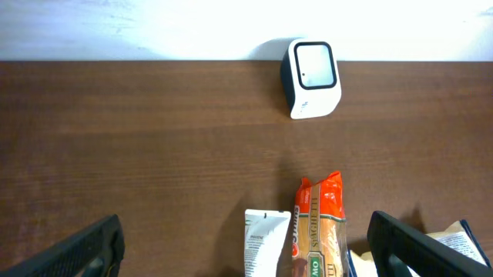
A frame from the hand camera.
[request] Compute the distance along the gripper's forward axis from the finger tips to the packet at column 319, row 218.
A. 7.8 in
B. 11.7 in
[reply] A.
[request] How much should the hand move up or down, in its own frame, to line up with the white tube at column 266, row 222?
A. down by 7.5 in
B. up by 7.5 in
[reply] A.
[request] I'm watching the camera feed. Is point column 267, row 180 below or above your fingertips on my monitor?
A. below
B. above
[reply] B.
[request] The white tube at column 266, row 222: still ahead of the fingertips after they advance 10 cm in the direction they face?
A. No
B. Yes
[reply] B.
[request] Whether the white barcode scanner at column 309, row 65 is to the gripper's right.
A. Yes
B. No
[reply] A.
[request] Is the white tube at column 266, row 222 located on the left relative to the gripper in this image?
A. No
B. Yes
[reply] A.
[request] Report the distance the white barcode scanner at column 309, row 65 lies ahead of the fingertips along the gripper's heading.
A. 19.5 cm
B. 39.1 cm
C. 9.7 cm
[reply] B.
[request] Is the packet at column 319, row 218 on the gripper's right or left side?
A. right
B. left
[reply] A.
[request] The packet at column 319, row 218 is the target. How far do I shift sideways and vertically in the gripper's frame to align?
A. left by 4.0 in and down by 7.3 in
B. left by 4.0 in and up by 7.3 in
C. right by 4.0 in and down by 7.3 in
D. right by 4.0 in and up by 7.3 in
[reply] C.
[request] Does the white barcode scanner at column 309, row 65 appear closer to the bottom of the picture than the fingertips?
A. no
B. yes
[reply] A.
